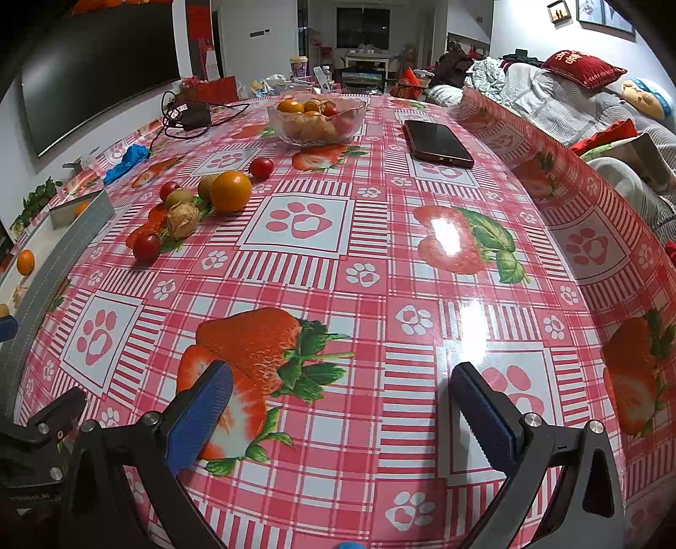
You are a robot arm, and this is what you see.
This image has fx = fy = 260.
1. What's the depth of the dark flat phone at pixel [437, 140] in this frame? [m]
About 0.281 m.
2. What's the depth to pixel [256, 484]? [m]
About 0.079 m.
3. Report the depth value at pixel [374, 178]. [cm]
22.3 cm or so.
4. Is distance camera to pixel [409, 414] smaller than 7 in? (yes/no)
yes
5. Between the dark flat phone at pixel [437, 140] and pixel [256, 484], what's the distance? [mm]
That's roughly 373 mm.
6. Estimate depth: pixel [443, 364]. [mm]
114 mm, roughly.
